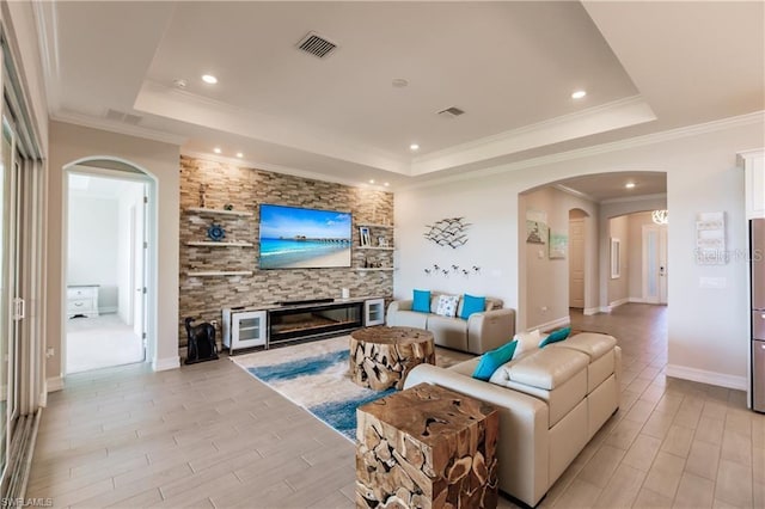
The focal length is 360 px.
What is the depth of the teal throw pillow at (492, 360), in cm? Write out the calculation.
Edges: (474, 378), (516, 340)
Real span ≈ 39.3 cm
Apparent span = √((516 − 474)² + (378 − 340)²) = 57 px
Distance = focal length × real span ÷ apparent span = 360 × 39.3 ÷ 57 = 248.2 cm
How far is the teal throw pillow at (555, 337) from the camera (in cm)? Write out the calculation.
Edges: (540, 343), (571, 332)
Real span ≈ 27.5 cm
Apparent span = √((571 − 540)² + (343 − 332)²) = 33 px
Distance = focal length × real span ÷ apparent span = 360 × 27.5 ÷ 33 = 300.0 cm
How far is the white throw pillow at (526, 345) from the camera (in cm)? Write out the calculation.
Edges: (514, 350), (543, 336)
Real span ≈ 25.9 cm
Apparent span = √((543 − 514)² + (350 − 336)²) = 32 px
Distance = focal length × real span ÷ apparent span = 360 × 25.9 ÷ 32 = 291.4 cm
